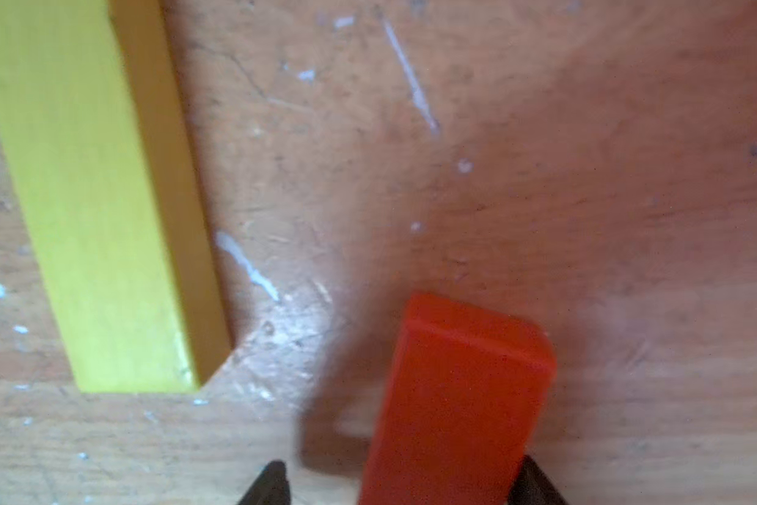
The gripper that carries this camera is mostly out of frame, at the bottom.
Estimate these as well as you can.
Query: The small red rectangular block located at (453,435) is on the left or the right of the end effector? Reply in plain English.
Result: Measured against the claw, the small red rectangular block located at (453,435) lies right.
Query: From the jaws, how far left or right is the long yellow block located at (77,143)? In millimeters, please. Reply in plain English.
Result: To line the gripper up with the long yellow block located at (77,143), it needs to move 61 millimetres left.
Query: how far forward along the approach axis is the long yellow block located at (77,143) relative to the finger tips
In millimeters, please. Reply in plain English.
Result: Moving straight along its axis, the tool tip reaches the level of the long yellow block located at (77,143) after 13 millimetres.
Query: i need the depth for the small red rectangular block located at (453,435)
In millimeters, please. Reply in plain English.
Result: The camera sees the small red rectangular block located at (453,435) at a depth of 81 millimetres.
